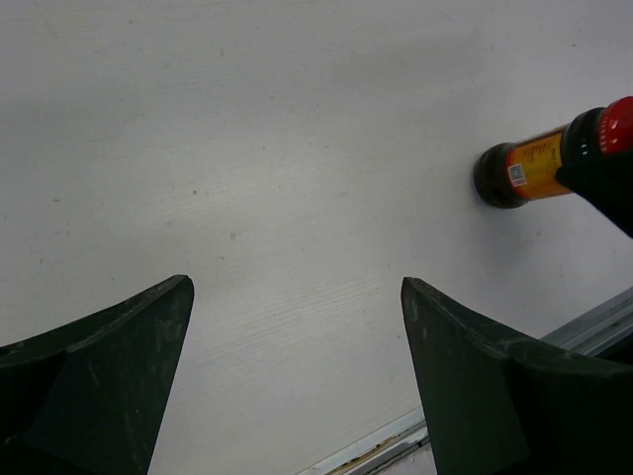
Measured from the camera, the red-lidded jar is 13.5 inches away.
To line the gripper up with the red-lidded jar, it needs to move 7.4 inches to the right.
